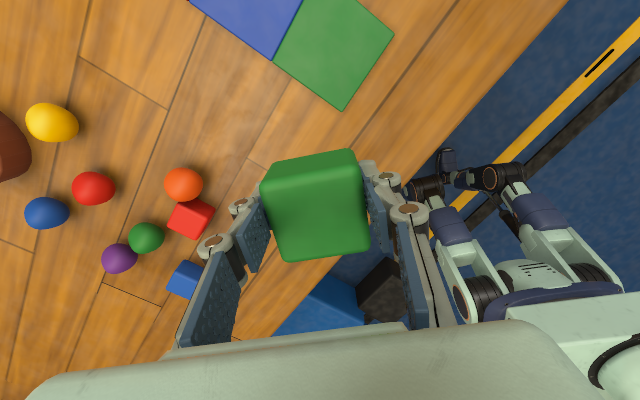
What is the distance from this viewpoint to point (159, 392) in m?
0.042

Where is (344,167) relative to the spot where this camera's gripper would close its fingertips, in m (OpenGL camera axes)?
(0.015, 0.016, 0.030)

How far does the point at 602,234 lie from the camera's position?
4.996 ft

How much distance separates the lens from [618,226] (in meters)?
1.498

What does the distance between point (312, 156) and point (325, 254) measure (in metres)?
0.064

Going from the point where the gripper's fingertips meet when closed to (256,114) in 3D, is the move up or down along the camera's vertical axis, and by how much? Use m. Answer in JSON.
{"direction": "up", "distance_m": 0.138}

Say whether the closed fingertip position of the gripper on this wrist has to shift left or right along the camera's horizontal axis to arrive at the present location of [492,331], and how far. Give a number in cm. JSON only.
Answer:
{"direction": "right", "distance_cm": 2.9}

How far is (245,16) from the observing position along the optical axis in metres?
0.356

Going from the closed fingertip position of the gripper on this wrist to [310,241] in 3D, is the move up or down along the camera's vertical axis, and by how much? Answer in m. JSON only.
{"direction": "down", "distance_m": 0.028}

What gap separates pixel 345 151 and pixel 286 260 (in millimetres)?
80

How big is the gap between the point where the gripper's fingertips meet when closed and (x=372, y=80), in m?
0.301

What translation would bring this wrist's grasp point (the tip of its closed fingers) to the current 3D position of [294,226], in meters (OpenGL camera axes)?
(-0.013, -0.018, 0.016)

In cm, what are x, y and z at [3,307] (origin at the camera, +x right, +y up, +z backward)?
(-76.3, -25.9, -61.9)

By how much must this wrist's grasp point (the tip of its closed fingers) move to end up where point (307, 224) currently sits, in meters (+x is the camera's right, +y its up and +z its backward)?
(-0.005, -0.017, 0.017)

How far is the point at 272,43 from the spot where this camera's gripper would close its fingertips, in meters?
0.307

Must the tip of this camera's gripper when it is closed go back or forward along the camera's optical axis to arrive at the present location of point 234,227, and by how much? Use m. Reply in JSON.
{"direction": "back", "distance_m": 0.039}

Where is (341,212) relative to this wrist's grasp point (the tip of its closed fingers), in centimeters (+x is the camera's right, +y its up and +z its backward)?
(1.5, -0.9, 2.1)

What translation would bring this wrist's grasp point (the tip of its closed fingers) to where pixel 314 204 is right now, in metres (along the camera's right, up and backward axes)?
(-0.001, -0.004, 0.023)

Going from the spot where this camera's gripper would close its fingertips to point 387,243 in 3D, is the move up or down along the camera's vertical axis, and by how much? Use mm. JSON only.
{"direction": "down", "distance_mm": 23}

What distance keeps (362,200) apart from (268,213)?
0.182ft
